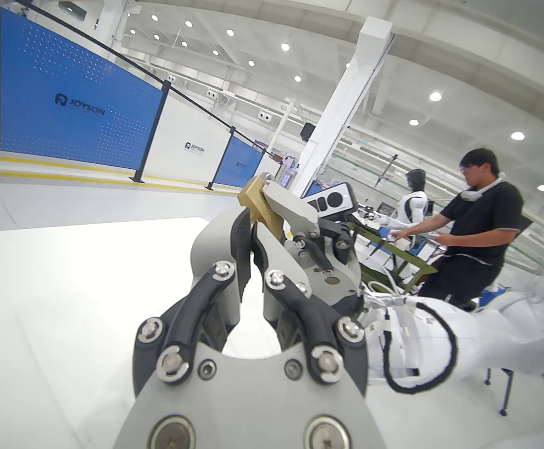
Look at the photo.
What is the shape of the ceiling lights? The ceiling lights appear round.
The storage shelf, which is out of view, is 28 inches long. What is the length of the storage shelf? 28 inches
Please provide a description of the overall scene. The photograph shows a bright, spacious indoor facility viewed from behind a robotic gripper above a white surface. A person in a dark shirt stands on the right near a humanoid robot, and blue and white panels line the left side. Numerous round lights are visible on the high ceiling.
Tell me the distance from the viewpoint to point (51, 117). Use feet. Roughly is fine. 5 feet
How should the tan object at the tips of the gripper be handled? Grip it gently but securely.
